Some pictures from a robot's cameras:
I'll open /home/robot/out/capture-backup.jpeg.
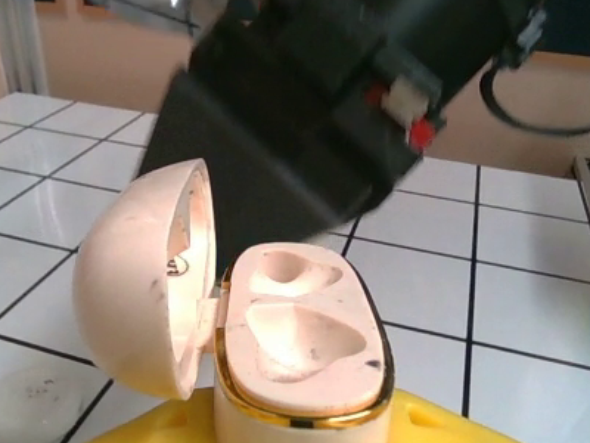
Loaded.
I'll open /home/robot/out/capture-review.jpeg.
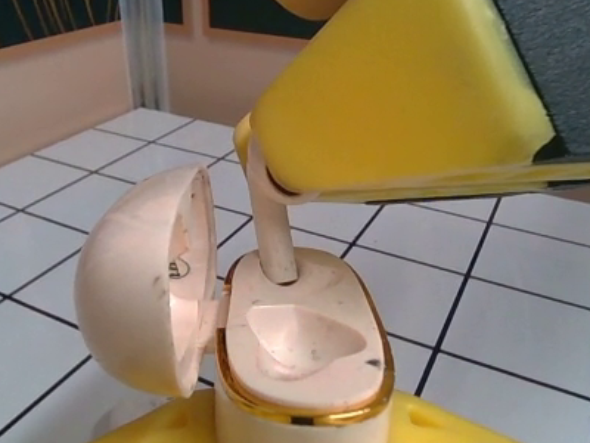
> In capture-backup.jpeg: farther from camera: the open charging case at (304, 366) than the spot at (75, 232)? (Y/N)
N
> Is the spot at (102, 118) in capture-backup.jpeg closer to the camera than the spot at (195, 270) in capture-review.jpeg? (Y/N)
N
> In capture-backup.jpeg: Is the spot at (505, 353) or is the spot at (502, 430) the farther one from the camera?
spot at (505, 353)
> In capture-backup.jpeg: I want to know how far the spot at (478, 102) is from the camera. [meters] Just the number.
0.665
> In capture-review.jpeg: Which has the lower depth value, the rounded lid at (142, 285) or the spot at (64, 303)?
rounded lid at (142, 285)
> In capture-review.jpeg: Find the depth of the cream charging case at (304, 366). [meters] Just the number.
0.074
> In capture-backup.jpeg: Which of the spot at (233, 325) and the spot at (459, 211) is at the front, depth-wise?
spot at (233, 325)
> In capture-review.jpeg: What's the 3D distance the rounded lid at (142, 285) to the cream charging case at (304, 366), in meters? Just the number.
0.023
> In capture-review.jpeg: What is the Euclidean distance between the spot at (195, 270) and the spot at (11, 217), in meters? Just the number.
0.510
